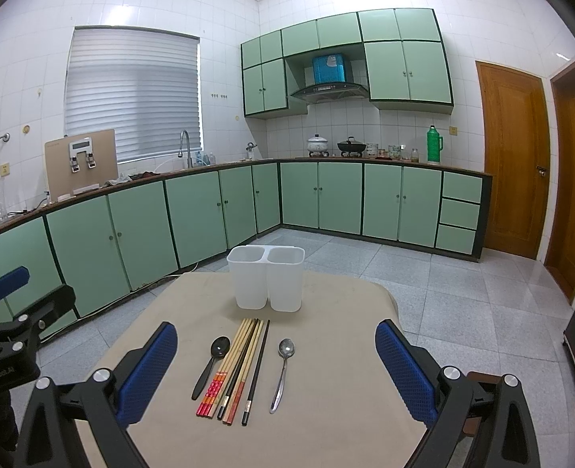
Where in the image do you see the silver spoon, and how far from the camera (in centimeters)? x=283, y=373, 33.5 cm
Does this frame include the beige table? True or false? true
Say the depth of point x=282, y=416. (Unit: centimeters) 26.0
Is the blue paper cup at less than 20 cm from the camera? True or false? not in view
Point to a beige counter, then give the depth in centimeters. x=337, y=439, 21.9 cm
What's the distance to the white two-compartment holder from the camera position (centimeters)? 47.6
